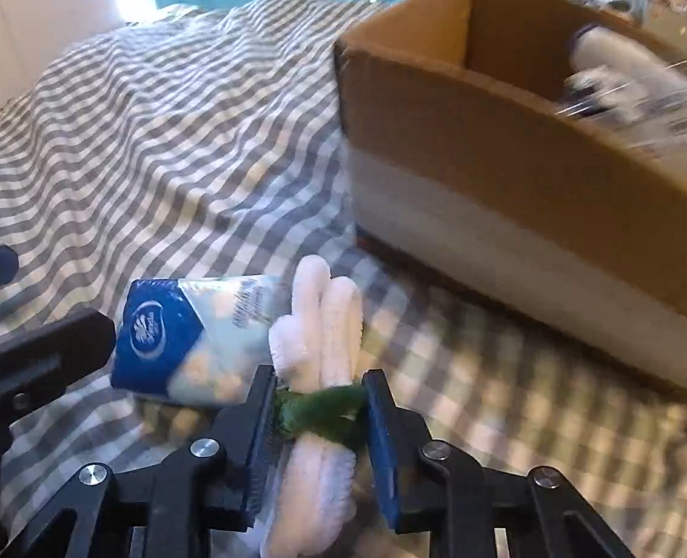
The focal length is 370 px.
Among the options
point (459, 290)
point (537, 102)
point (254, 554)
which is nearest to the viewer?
point (537, 102)

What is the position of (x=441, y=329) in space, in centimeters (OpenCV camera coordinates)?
(3.9, 2.0, 14.6)

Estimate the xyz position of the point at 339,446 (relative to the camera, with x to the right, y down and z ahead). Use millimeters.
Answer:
(-1, 47, 97)

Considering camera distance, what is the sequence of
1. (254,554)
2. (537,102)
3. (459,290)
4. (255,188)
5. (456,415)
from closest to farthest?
(537,102), (254,554), (456,415), (459,290), (255,188)

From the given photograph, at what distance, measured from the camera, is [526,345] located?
13.9 cm

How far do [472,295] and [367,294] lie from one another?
0.044 meters

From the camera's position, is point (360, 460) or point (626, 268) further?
point (360, 460)

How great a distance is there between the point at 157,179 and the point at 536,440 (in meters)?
0.242

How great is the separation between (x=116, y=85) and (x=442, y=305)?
32.6 centimetres

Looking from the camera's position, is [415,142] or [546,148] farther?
[415,142]

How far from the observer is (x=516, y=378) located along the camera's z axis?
132mm

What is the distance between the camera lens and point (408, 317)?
5.86 inches

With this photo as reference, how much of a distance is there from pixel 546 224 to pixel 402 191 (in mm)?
51

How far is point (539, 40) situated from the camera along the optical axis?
187 millimetres

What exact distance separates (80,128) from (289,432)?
0.980 ft

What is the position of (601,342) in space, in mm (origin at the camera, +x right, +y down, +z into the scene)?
(102, 24, 121)

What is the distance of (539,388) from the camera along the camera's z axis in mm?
128

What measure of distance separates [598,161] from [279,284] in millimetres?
118

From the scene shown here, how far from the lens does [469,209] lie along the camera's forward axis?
4.57 inches

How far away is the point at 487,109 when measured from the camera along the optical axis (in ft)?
0.284

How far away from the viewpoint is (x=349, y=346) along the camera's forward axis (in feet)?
0.350

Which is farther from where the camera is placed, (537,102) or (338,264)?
(338,264)

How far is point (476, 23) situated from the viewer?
0.202m
